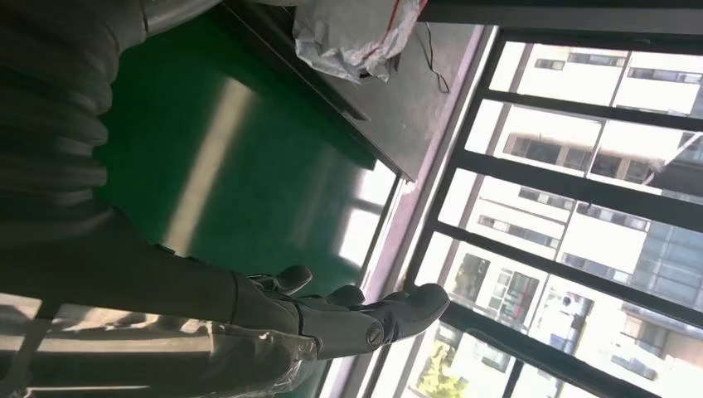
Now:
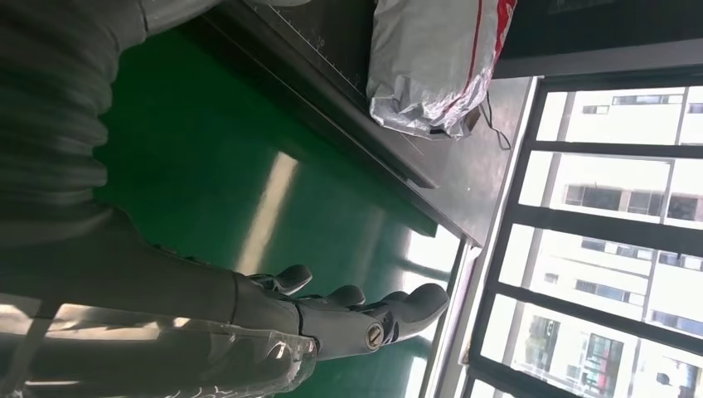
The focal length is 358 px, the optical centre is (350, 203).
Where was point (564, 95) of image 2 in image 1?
[523, 46]
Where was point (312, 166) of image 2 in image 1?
[258, 92]
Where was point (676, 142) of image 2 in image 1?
[611, 103]
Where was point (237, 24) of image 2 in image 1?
out of view
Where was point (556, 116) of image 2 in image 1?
[512, 66]
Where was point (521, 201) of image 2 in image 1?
[467, 148]
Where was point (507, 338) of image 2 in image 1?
[440, 271]
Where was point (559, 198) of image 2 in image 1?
[502, 148]
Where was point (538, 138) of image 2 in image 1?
[491, 86]
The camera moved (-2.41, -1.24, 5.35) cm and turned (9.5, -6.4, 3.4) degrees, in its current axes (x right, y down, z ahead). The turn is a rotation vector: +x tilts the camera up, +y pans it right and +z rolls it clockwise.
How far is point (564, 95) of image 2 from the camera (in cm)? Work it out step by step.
In image 1: (523, 46)
Lens distortion: small
With the camera's turn undone = (523, 46) rotated by (-9.5, 6.4, -3.4) degrees = (555, 95)
Disparity in x = 555 - 564 = -9 px, too small to triangulate
Depth by eye ≈ 198.6 cm
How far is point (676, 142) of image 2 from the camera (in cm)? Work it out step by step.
In image 1: (611, 103)
Lens distortion: small
With the camera's turn undone = (611, 103) rotated by (-9.5, 6.4, -3.4) degrees = (661, 141)
Disparity in x = 661 - 676 = -15 px
Pixels from centre = 661 - 350 = 311 px
Depth = (focal length × move right - pixels from centre × move ahead) / disparity = (358 × (-2.41) - 311 × 5.35) / (-15) = (-862.78 - 1663.85) / (-15) = -2526.63 / (-15) = 168.4 cm
